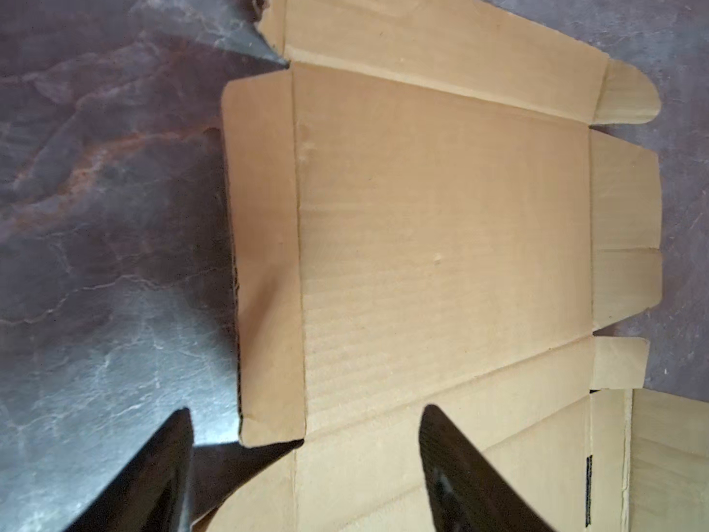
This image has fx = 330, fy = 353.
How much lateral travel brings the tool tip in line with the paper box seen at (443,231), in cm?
Right by 8.3 centimetres
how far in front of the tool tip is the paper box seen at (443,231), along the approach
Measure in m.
About 0.111 metres
